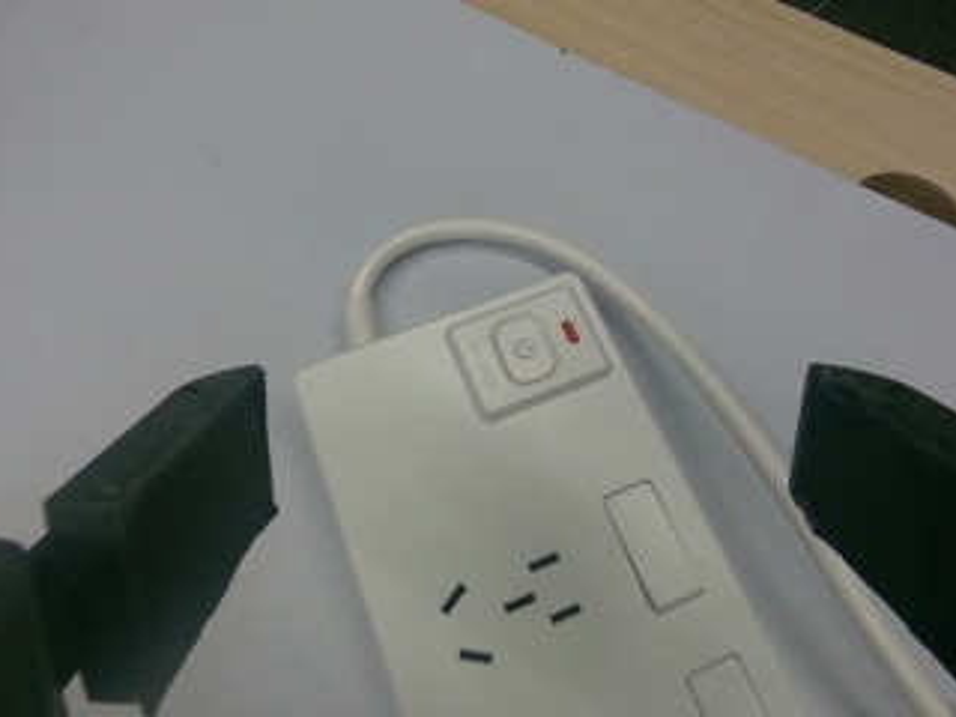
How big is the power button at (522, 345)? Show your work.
Physical size ≈ 1.7 cm
Edge pixels: (511, 321), (537, 378)
Apparent size = √((537 − 511)² + (378 − 321)²) = 63 px
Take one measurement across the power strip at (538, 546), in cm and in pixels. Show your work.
Physical size ≈ 8.2 cm
Edge pixels: (369, 607), (687, 493)
Apparent size = √((687 − 369)² + (607 − 493)²) = 338 px
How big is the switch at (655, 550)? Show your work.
Physical size ≈ 2.8 cm
Edge pixels: (626, 491), (680, 601)
Apparent size = √((680 − 626)² + (601 − 491)²) = 123 px
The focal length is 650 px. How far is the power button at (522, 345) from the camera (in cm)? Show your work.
Depth = focal length × physical size ÷ apparent size = 650 × 1.7 ÷ 63 = 17.5 cm
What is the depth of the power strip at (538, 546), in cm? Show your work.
Depth = focal length × physical size ÷ apparent size = 650 × 8.2 ÷ 338 = 15.8 cm
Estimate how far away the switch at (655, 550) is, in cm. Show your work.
Depth = focal length × physical size ÷ apparent size = 650 × 2.8 ÷ 123 = 14.8 cm
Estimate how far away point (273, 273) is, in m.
0.211
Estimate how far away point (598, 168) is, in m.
0.228
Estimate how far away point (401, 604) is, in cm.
15.2
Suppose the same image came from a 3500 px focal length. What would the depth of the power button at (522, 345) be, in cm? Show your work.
Depth = focal length × physical size ÷ apparent size = 3500 × 1.7 ÷ 63 = 94.4 cm
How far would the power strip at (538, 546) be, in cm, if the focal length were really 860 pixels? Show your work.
Depth = focal length × physical size ÷ apparent size = 860 × 8.2 ÷ 338 = 20.9 cm
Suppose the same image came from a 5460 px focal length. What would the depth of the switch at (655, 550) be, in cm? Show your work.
Depth = focal length × physical size ÷ apparent size = 5460 × 2.8 ÷ 123 = 124.3 cm
